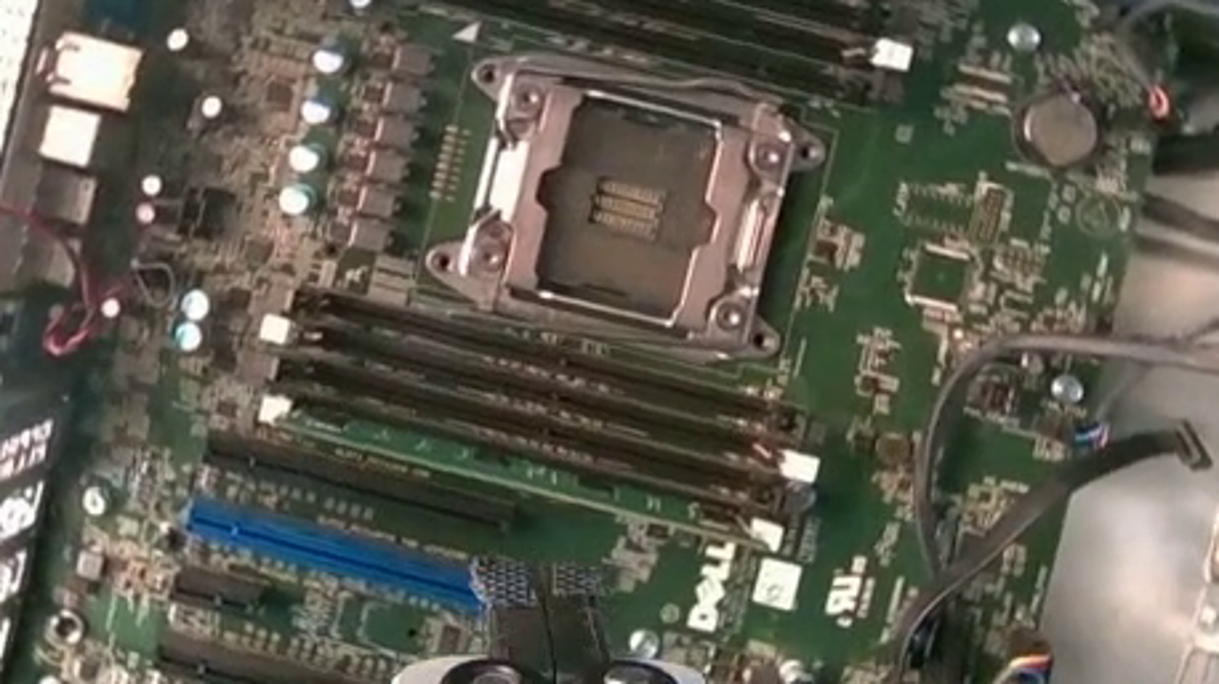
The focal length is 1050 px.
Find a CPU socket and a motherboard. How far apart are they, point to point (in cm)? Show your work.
CPU socket: at (632, 184), depth ~ 30.5 cm
Motherboard: at (565, 216), depth ~ 30.5 cm
Gap in the image plane ~ 2.1 cm
Depth gap = 30.5 - 30.5 = 0.0 cm
Total distance = sqrt(gap in the image plane**2 + depth gap**2) = sqrt(2.1**2 + 0.0**2) = 2.1 cm
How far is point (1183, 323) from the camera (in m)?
0.32
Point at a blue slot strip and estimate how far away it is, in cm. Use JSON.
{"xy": [288, 541], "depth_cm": 30.1}
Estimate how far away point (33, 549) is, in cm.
30.9
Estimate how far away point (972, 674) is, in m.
0.30
